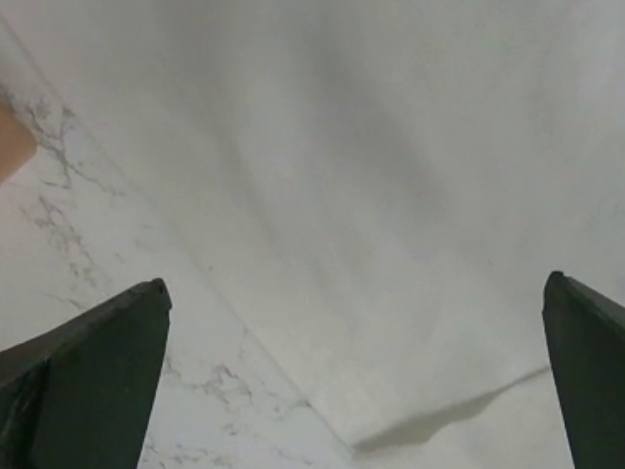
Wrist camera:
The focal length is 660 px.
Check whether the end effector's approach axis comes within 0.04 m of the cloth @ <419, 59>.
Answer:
yes
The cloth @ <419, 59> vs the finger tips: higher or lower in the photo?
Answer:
higher
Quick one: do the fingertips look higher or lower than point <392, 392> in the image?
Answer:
higher
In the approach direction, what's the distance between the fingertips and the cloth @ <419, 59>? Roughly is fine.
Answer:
0.08 m
